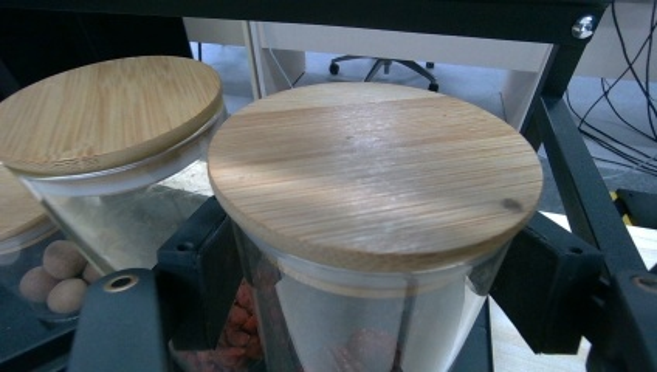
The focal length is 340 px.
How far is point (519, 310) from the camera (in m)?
0.077
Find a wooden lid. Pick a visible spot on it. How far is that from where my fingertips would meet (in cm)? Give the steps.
Where the fingertips would meet: pixel (354, 205), depth ≈ 11.2 cm
Wooden lid: pixel (375, 175), depth ≈ 5.3 cm
Forward = object depth - fingertip depth = 5.3 - 11.2 = -5.9 cm
Right of the fingertips ≈ -0.1 cm
Down from the fingertips ≈ -0.8 cm
Straight-line distance = √(forward² + right² + down²) = √((-5.9)² + (-0.1)² + (-0.8)²) = 6.0 cm
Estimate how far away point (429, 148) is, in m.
0.059
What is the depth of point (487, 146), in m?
0.060
